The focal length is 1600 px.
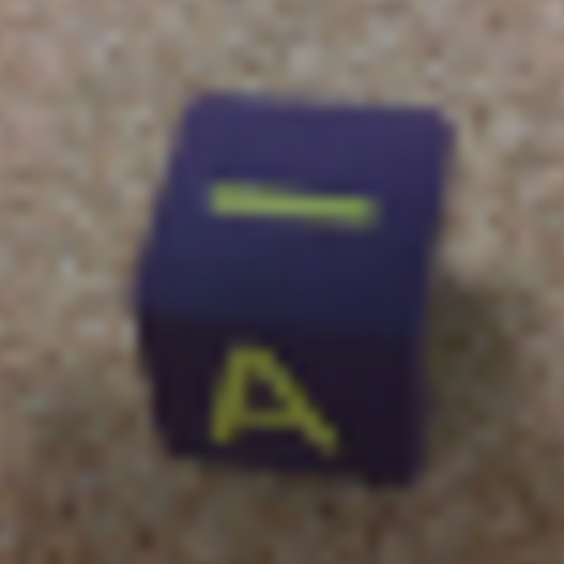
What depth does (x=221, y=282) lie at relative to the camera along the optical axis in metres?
0.186

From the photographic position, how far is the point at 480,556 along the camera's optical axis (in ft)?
0.659

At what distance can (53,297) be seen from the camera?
0.754 feet

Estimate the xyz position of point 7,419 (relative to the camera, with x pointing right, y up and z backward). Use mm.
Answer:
(-37, -19, -218)

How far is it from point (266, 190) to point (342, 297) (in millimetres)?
18

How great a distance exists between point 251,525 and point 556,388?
0.147 ft

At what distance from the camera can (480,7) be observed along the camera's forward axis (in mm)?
260

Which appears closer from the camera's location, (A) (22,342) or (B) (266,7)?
(A) (22,342)

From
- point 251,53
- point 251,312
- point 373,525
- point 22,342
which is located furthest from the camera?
point 251,53

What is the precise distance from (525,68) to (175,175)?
0.258 ft

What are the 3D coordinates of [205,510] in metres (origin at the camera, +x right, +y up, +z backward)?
(-0.010, -0.029, -0.207)

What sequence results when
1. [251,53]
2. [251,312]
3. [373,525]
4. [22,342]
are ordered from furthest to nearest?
[251,53]
[22,342]
[373,525]
[251,312]

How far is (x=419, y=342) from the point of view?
0.605ft

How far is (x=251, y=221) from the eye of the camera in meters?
0.190

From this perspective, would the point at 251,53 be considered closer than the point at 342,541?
No

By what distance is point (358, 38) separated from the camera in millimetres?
257

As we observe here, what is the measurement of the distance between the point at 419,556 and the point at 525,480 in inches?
0.69

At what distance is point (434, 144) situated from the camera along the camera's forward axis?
0.639 feet

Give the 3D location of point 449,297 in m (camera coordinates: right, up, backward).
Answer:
(0.024, -0.002, -0.225)

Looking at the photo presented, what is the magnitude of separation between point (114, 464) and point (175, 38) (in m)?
0.080

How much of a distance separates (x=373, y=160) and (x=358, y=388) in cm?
2.8

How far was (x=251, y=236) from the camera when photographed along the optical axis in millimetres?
189
